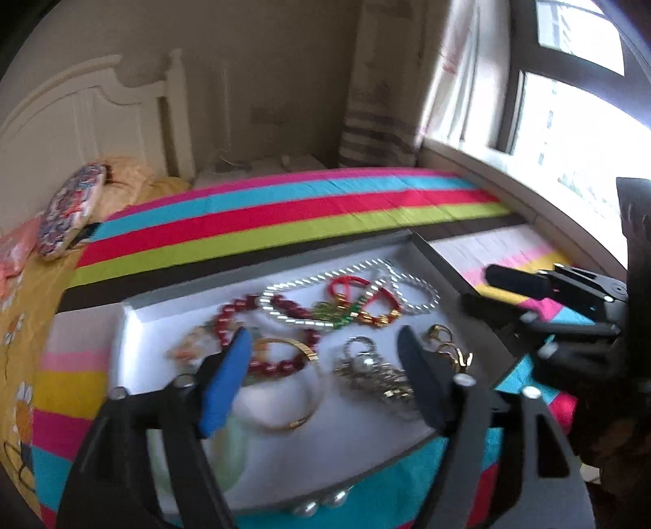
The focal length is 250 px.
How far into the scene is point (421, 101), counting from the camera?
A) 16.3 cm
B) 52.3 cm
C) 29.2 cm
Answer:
B)
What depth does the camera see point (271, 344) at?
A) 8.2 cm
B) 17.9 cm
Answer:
B)
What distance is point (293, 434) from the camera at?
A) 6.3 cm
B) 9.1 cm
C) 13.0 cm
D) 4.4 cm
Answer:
C)
